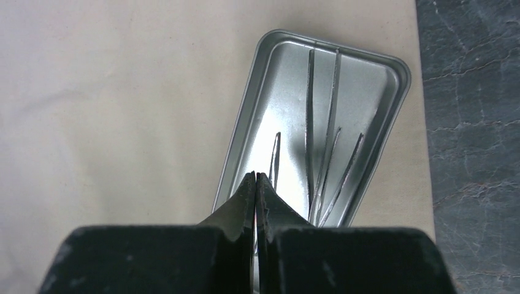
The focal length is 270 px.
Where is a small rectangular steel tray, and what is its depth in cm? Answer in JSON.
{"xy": [371, 78], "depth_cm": 16.7}
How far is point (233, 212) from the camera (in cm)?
8.7
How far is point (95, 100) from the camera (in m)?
0.237
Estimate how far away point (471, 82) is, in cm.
15.4
